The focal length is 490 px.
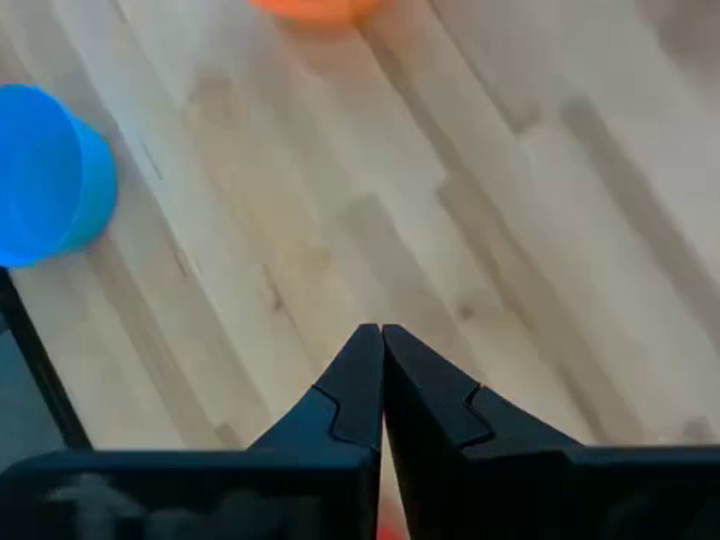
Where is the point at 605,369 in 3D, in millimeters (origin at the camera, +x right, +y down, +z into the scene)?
(139, 56, 280)

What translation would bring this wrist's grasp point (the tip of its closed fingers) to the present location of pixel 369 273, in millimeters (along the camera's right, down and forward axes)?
(-1, -16, 198)

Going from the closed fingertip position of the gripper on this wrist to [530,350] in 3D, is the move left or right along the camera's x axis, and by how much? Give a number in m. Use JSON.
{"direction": "right", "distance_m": 0.092}

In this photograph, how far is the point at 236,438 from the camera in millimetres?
330

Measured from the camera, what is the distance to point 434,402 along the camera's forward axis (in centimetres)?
7.1

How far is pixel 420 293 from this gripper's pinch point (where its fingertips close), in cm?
19.4

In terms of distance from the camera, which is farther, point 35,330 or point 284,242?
point 35,330

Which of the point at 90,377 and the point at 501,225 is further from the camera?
the point at 90,377

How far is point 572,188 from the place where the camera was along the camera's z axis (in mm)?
282

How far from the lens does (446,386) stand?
76 mm

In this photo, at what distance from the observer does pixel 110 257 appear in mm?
349

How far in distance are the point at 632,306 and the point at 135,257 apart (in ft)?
1.055

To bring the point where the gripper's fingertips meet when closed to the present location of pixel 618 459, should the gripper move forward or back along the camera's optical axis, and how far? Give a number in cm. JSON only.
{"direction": "back", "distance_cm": 7.4}

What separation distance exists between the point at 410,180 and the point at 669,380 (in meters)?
0.184

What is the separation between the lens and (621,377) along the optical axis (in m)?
0.278

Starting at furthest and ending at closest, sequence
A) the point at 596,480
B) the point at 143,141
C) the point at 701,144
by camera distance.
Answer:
the point at 143,141 > the point at 701,144 > the point at 596,480

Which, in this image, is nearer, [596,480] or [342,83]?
[596,480]

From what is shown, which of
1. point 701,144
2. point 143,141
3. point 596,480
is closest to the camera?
point 596,480

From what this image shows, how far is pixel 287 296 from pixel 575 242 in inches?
7.01

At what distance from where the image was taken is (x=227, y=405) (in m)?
0.331

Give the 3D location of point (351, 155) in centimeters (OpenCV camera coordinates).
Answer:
(-0.5, -7.3, 30.9)

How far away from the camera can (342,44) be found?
309 millimetres

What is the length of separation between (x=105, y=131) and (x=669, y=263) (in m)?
0.377

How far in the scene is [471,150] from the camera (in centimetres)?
29.3

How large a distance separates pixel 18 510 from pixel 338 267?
0.918ft

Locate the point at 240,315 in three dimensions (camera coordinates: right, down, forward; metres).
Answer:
(-0.081, 0.031, 0.328)

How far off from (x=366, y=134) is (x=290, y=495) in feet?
0.955
